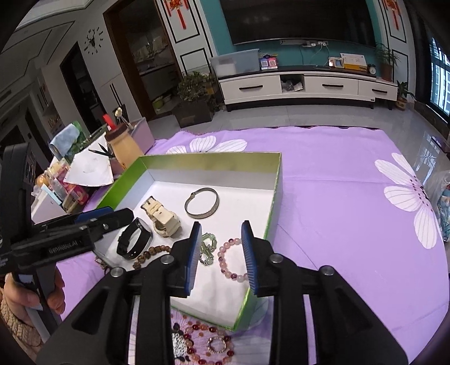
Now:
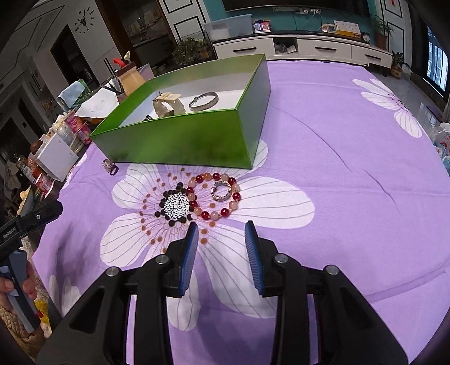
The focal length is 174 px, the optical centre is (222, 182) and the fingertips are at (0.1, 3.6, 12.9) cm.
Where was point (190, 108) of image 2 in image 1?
[186, 213]
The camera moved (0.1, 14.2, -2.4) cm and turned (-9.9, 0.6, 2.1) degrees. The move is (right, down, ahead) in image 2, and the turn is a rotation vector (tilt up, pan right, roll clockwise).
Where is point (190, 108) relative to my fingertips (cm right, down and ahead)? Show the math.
Match in image 1: (186, 213)
Lens distortion: too large to triangulate
Estimated depth ≈ 29.8 cm
Right of the camera ≈ -5.9 cm
Down from the camera ≈ -13.9 cm
Offset = (right, down, depth) − fingertips = (-5.9, -13.9, 29.8) − (0.1, 3.6, 12.9) = (-6.0, -17.5, 16.9) cm
Is that point where the fingertips would close? no
